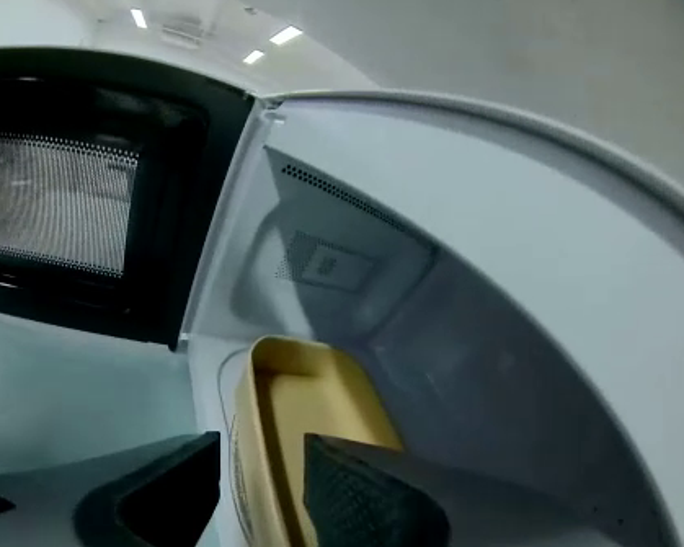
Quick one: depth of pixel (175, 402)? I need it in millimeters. 165 mm
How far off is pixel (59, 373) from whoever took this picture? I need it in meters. 0.110 m
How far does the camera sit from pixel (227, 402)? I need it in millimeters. 169 mm
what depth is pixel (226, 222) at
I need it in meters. 0.167 m
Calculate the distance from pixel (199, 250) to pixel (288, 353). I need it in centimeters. 11.0 cm
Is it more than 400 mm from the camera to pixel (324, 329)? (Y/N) N
